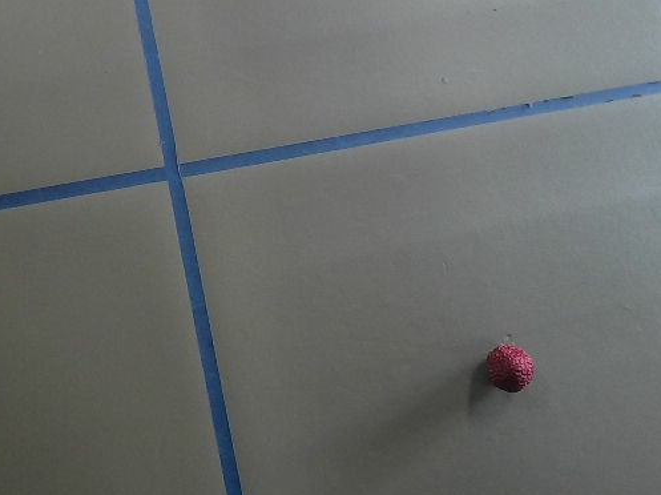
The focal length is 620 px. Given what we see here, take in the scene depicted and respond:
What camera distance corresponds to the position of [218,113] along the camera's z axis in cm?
42.8

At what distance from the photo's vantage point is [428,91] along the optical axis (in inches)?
17.88

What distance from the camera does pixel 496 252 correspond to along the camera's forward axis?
44.6cm

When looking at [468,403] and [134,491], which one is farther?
[468,403]

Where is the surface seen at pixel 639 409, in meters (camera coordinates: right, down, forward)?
(0.217, 0.114, 0.446)

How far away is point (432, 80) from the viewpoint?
45.6 cm

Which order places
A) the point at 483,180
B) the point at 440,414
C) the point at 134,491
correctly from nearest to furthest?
the point at 134,491 → the point at 440,414 → the point at 483,180

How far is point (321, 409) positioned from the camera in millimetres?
412

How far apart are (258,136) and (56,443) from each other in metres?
0.24

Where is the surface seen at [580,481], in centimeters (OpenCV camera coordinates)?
(17.1, 16.0, 43.3)

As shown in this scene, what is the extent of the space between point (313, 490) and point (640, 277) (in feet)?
0.91

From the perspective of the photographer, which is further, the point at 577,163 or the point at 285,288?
the point at 577,163

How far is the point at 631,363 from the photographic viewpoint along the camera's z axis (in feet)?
1.48

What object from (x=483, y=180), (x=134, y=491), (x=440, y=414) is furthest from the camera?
(x=483, y=180)

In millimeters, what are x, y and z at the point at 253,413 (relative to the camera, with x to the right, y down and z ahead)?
(-51, 108, 406)

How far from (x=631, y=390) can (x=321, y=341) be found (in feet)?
0.73

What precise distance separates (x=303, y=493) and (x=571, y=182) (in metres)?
0.29

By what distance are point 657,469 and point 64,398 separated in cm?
40.5

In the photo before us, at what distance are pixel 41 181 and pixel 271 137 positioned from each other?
157 millimetres

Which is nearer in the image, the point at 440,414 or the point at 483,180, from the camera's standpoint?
the point at 440,414

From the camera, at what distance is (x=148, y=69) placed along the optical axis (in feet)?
1.39

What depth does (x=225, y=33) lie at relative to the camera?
43.7 centimetres

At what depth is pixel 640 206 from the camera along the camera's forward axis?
0.47 metres
